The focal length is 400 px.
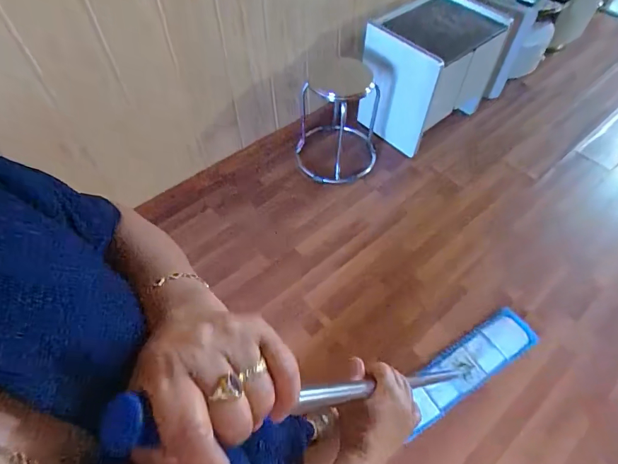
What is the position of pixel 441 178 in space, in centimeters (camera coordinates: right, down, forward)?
(60.9, -24.5, 182.3)

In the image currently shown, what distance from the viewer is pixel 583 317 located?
54.05 inches

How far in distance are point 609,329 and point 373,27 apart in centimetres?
137.8

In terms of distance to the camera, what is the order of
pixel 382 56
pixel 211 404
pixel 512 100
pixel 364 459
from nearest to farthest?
pixel 211 404 → pixel 364 459 → pixel 382 56 → pixel 512 100

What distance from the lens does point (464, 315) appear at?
144.4 cm

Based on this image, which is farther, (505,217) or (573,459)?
(505,217)

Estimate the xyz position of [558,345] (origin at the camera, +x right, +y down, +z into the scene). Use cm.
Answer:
(85.0, 38.6, 134.9)

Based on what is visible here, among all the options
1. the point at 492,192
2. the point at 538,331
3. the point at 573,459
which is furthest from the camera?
the point at 492,192

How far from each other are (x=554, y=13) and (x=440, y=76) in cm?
87.6

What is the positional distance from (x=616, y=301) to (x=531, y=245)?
334mm

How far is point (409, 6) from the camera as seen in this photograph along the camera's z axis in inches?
67.09

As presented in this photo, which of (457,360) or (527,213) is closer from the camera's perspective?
(457,360)

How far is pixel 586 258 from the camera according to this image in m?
1.537

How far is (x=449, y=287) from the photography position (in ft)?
4.839

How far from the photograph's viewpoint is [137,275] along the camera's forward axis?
31.1 cm

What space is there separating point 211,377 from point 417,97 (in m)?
1.697

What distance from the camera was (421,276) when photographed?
1504 mm

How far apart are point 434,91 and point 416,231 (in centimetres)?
58.0

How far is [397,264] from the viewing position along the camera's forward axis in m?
1.529

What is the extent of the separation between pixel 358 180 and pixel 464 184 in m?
0.485

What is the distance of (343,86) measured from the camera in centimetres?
151.8

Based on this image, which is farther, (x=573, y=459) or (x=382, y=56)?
(x=382, y=56)

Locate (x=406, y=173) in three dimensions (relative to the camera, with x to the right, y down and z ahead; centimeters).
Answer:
(44.9, -26.8, 182.1)
